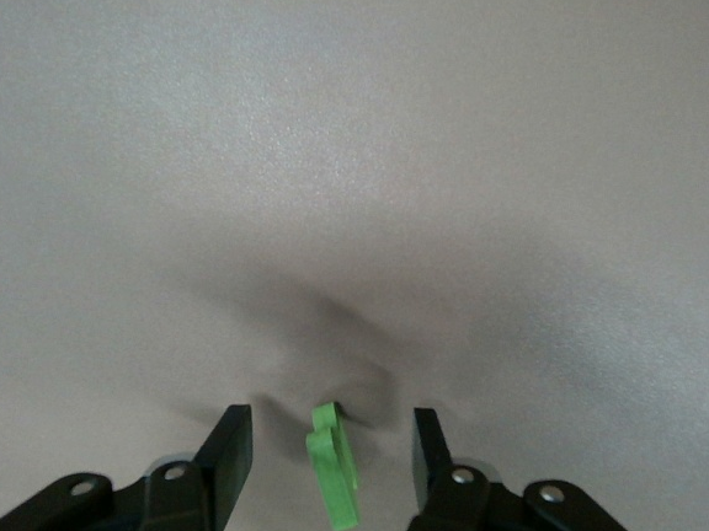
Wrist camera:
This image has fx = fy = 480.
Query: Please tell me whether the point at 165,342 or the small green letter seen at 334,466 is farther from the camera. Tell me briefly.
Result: The point at 165,342, it's more distant.
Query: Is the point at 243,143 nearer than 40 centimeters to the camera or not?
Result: Yes.
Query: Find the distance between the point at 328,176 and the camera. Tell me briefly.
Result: The camera is 16.0 centimeters from the point at 328,176.
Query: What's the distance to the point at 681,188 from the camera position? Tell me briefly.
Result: 15.8 centimeters from the camera.
